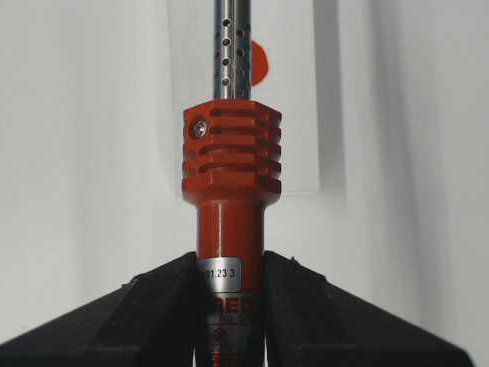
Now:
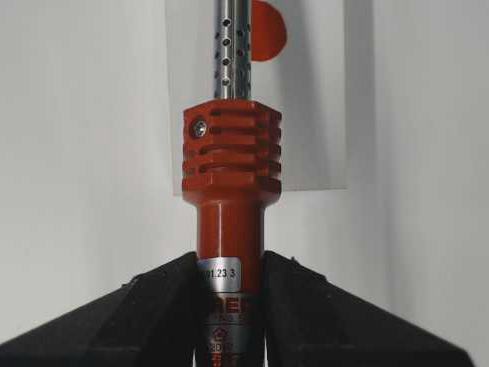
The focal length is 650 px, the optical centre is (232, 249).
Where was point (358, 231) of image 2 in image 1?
[333, 230]
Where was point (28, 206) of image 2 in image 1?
[53, 209]
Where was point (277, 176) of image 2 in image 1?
on the gripper
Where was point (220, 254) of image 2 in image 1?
moved
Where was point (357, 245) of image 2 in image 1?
[332, 242]
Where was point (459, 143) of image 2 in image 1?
[415, 156]
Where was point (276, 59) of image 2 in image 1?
[262, 85]
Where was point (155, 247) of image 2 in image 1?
[161, 244]
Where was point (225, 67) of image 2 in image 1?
moved
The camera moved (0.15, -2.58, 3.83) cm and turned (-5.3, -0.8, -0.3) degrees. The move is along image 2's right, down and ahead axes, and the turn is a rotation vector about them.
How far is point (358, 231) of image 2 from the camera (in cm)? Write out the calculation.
Same point in image 1: (333, 230)
Lens distortion: small
Without the rotation = (333, 230) rotated by (5.3, 0.8, 0.3) degrees = (343, 170)
Disparity in y = 170 - 231 = -61 px
Pixels from centre = 170 - 249 = -79 px
Depth = (focal length * move down - pixels from centre * move ahead) / disparity = (650 * (-2.58) - (-79) * 3.83) / (-61) = (-1677 - (-302.57)) / (-61) = -1374.43 / (-61) = 22.5 cm
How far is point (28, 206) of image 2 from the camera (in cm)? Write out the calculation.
Same point in image 1: (53, 209)
Lens distortion: small
Without the rotation = (53, 209) rotated by (5.3, 0.8, 0.3) degrees = (61, 147)
Disparity in y = 147 - 206 = -59 px
Pixels from centre = 147 - 249 = -102 px
Depth = (focal length * move down - pixels from centre * move ahead) / disparity = (650 * (-2.58) - (-102) * 3.83) / (-59) = (-1677 - (-390.66)) / (-59) = -1286.34 / (-59) = 21.8 cm
